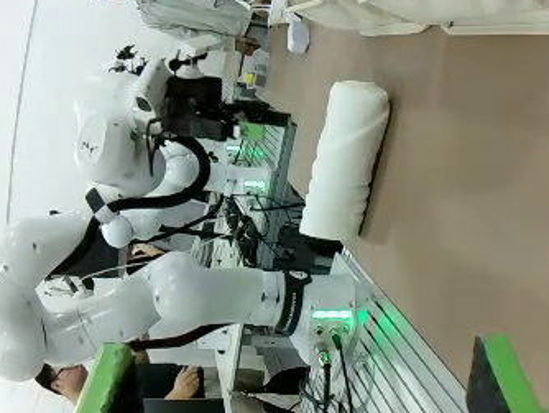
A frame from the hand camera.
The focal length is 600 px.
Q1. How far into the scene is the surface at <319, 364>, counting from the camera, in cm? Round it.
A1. 113 cm

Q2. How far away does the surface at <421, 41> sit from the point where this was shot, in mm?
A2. 711 mm

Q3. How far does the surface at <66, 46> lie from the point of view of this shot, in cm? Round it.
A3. 479 cm

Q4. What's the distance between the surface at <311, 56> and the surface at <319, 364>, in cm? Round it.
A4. 63 cm

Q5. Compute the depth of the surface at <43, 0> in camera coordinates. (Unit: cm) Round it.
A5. 459 cm

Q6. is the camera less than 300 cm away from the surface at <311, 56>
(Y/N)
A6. Y

